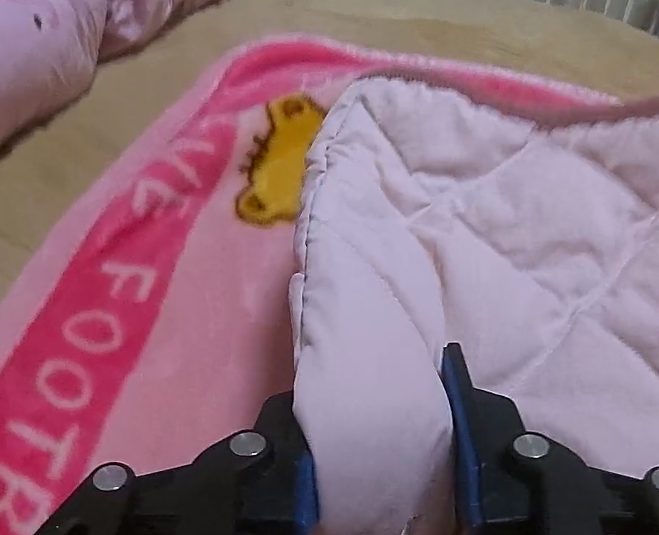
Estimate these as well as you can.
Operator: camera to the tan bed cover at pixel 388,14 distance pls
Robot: 81.8 centimetres.
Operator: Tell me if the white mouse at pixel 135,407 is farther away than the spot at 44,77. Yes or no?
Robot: No white mouse in view.
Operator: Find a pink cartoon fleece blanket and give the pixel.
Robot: 91,311
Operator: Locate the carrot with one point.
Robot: No carrot in view.
